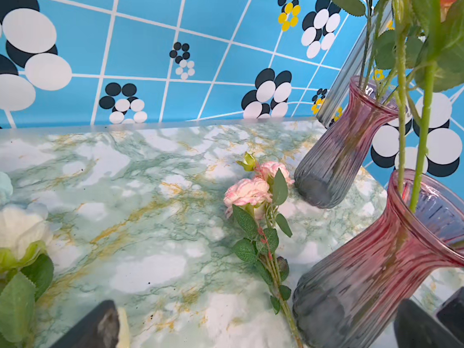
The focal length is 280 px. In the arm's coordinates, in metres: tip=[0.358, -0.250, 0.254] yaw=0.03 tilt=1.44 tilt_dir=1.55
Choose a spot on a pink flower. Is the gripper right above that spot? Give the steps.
Pink flower: at (250, 190)
Spot straight below the gripper: below the picture
Gap right in the picture ≈ 0.065 m
Gap up in the picture ≈ 0.266 m
Picture right, in the arm's axes = (cos(yaw), sin(yaw)) = (cos(0.03), sin(0.03)) = (1.000, 0.030)
Picture up, in the arm's axes = (-sin(yaw), cos(yaw)) = (-0.030, 1.000)
Move = gap right * picture right + gap up * picture up = 0.065 * (1.000, 0.030) + 0.266 * (-0.030, 1.000) = (0.057, 0.268) m
New position = tip + move = (0.358, -0.250) + (0.057, 0.268) = (0.415, 0.018) m
Distance to move = sqrt(0.057^2 + 0.268^2) = 0.274 m
Lined up (within 0.02 m)? 0.274 >= 0.02, so no
